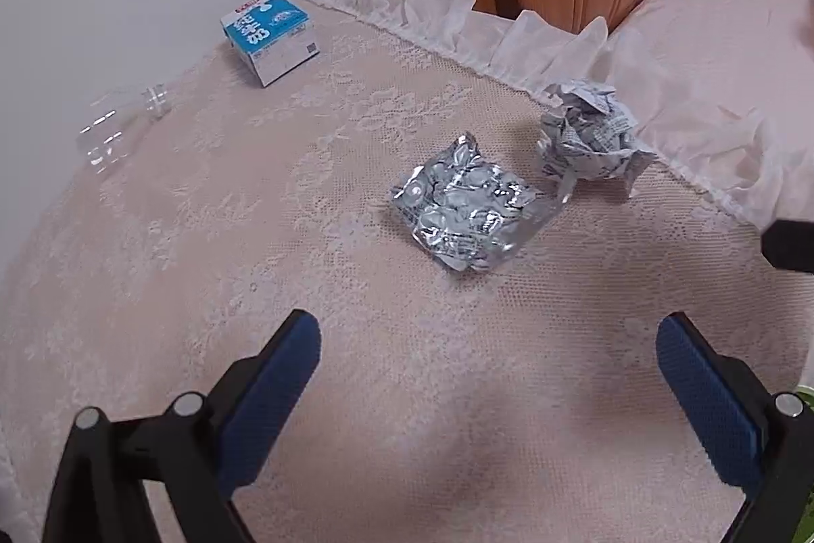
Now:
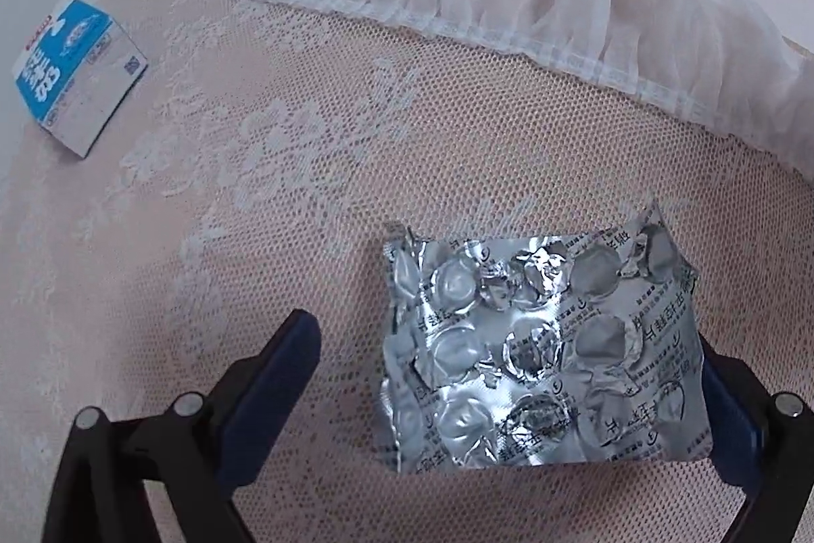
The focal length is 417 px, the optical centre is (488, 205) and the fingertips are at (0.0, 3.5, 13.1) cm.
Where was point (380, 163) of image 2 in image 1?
[436, 125]
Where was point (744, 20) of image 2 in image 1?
[678, 88]
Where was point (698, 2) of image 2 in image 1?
[642, 73]
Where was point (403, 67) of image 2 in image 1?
[462, 86]
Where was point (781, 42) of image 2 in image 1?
[707, 107]
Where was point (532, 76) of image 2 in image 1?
[526, 102]
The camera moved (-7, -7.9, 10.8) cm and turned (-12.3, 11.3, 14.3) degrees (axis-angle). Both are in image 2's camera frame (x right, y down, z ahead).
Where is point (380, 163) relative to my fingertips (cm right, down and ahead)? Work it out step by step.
Same point in image 1: (436, 125)
Lens distortion: small
Corrected for the turn = (436, 125) rotated by (12.3, -11.3, -14.3) degrees = (310, 49)
Parallax in y = 49 - 163 = -114 px
Pixels from centre = 49 - 205 = -156 px
Depth = (focal length * move down - pixels from centre * move ahead) / parallax = (417 * (-7.9) - (-156) * 10.8) / (-114) = (-3294.3 - (-1684.8)) / (-114) = -1609.5 / (-114) = 14.1 cm
Right of the camera = (x - centre x) * depth / focal length = (380 - 488) * 14.1 / 417 = -3.7 cm
Down from the camera = (y - centre y) * depth / focal length = (163 - 205) * 14.1 / 417 = -1.4 cm
Offset = (right, down, depth) - fingertips = (-3.7, -1.4, 14.1) - (0.0, 3.5, 13.1) = (-3.7, -4.9, 1.0) cm
Between the fingers? no
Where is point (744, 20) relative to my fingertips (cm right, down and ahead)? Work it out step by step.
Same point in image 1: (678, 88)
Lens distortion: too large to triangulate
Depth ~ 15.9 cm
Right of the camera ~ 12.4 cm
Down from the camera ~ -9.0 cm
Offset = (right, down, depth) - fingertips = (12.4, -9.0, 15.9) - (0.0, 3.5, 13.1) = (12.4, -12.5, 2.8) cm
Between the fingers? no
